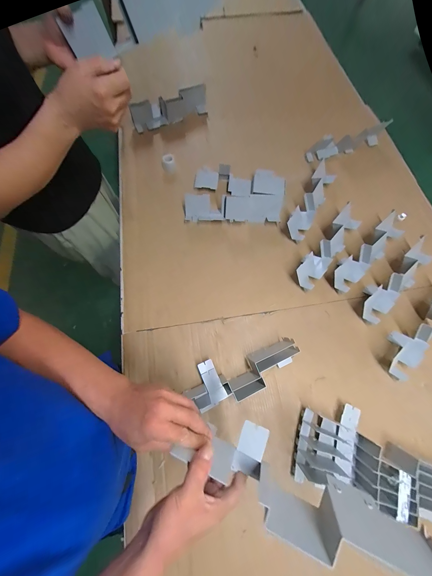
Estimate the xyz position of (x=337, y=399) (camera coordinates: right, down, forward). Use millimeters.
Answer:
(311, 287, 560)

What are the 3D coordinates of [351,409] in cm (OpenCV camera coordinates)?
(32.8, 29.6, 53.0)

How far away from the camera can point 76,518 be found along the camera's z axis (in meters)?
0.26

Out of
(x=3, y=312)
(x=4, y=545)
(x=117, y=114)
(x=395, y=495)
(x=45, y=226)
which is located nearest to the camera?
(x=4, y=545)

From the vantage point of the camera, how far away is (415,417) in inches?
21.63

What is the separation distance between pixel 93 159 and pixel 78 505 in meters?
0.78

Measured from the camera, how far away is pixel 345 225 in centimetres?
70.6

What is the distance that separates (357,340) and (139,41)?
885 millimetres

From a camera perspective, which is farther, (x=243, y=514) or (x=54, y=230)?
(x=54, y=230)

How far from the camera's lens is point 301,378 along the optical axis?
1.918ft

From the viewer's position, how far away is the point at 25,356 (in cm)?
30.2

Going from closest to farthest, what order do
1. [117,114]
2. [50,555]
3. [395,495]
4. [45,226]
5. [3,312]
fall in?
[50,555], [3,312], [117,114], [395,495], [45,226]

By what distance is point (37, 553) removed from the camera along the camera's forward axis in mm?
210

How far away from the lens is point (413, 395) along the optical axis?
1.867ft

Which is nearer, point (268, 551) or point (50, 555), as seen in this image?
point (50, 555)

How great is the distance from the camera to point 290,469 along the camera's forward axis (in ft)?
1.67

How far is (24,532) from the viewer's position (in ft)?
0.67

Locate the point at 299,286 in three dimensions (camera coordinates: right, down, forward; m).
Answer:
(0.254, -0.006, 0.655)

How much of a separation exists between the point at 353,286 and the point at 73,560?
776 millimetres

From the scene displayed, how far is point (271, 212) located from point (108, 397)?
0.70 metres

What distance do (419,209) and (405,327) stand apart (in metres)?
0.45

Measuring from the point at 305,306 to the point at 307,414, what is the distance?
0.28 meters
